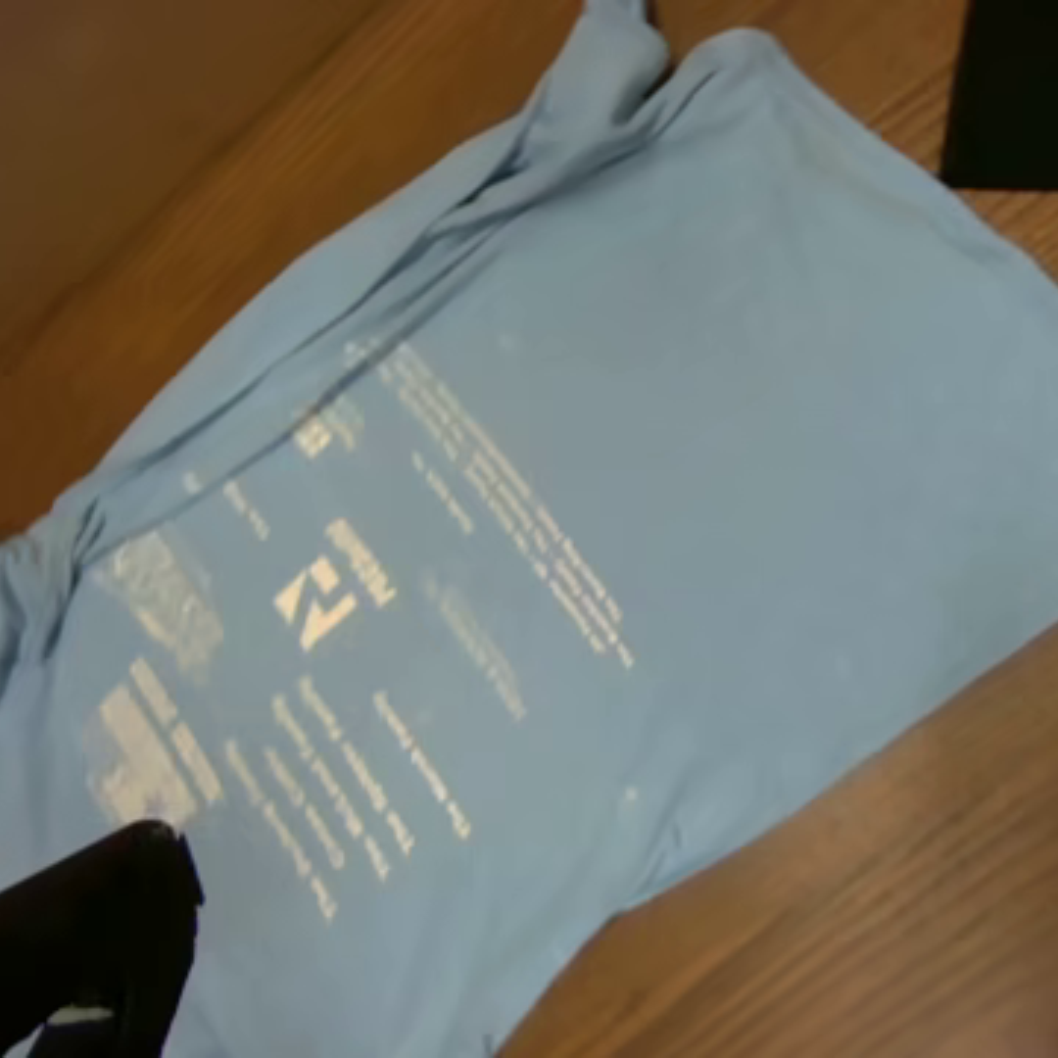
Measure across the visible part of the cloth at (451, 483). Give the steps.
True size ~ 39.5 cm
Endpoints: (291, 269), (728, 852)
Size in the image = sqrt((728 - 291)**2 + (852 - 269)**2) = 729 px
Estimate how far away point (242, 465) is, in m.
0.55
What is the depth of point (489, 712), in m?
0.48
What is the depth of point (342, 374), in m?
0.54
